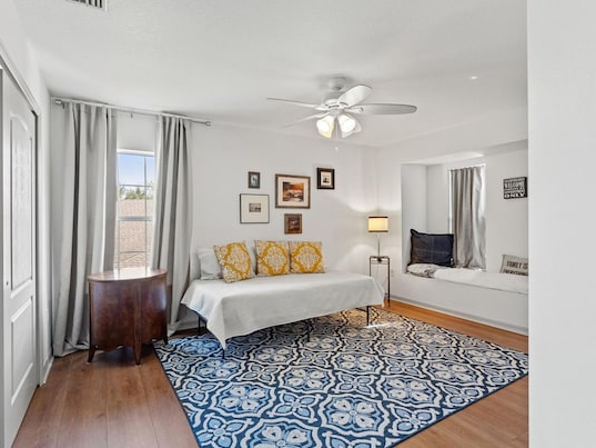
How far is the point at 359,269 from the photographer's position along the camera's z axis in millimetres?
5652

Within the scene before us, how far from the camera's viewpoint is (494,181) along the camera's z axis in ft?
15.9

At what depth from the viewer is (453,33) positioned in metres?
2.35

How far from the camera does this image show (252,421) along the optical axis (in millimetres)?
2219

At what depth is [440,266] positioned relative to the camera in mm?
5290

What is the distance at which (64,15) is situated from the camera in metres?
2.12

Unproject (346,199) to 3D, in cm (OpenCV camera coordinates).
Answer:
(77, -38, 556)

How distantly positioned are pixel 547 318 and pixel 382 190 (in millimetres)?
5291

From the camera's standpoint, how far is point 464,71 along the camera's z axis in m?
2.97

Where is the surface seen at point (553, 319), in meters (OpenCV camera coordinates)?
(0.44, 0.17, 0.62)

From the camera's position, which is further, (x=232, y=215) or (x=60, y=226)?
(x=232, y=215)

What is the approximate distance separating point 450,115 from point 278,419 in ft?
12.1

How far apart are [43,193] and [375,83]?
306 cm

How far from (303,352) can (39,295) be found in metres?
2.29

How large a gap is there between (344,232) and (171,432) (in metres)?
3.88

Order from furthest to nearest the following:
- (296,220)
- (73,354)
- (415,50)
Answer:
1. (296,220)
2. (73,354)
3. (415,50)

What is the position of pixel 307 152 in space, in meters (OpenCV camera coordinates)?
(0.15, -1.04, 5.18)

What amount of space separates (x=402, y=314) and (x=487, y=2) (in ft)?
12.1

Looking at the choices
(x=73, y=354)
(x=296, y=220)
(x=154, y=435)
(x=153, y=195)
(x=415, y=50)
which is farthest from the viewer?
(x=296, y=220)

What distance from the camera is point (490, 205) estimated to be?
491 centimetres

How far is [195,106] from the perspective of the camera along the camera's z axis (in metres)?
3.81

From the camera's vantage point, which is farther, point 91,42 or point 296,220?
point 296,220

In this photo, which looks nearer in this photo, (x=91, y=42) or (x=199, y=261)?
(x=91, y=42)
